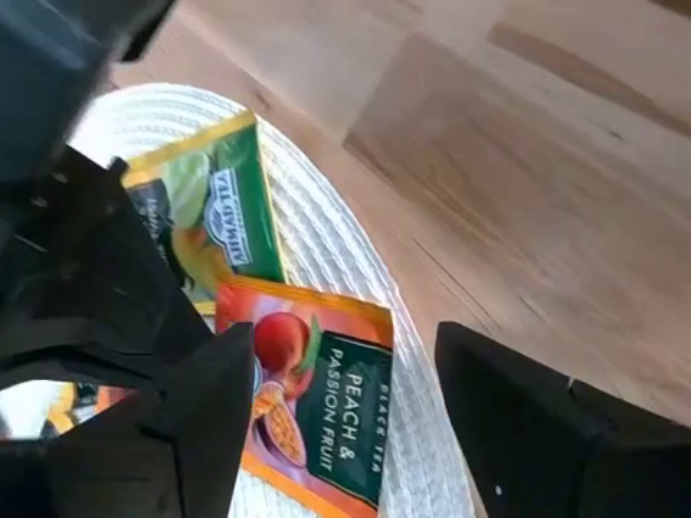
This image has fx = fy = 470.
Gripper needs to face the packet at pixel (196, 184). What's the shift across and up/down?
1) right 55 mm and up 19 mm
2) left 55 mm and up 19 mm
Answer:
2
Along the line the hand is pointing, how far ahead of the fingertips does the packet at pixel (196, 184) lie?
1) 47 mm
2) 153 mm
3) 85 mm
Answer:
3
